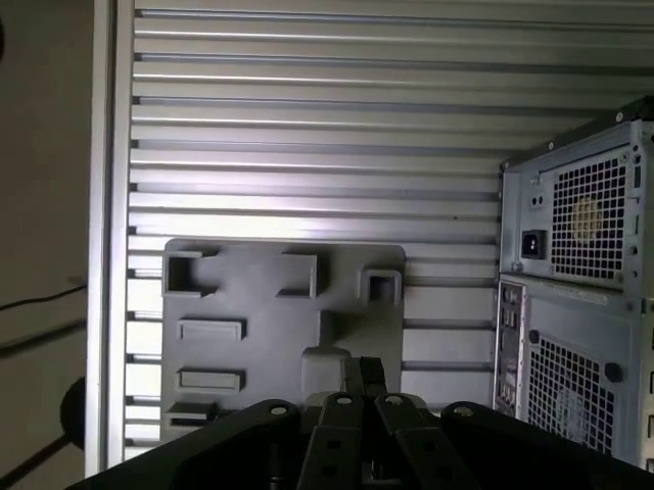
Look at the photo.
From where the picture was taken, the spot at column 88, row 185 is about 116.6 centimetres away.
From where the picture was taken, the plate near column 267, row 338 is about 36.3 centimetres away.
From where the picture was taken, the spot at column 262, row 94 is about 36.6 centimetres away.
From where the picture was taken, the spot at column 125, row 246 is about 37.1 centimetres away.
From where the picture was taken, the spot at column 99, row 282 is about 37.0 centimetres away.
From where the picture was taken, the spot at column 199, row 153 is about 36.8 centimetres away.
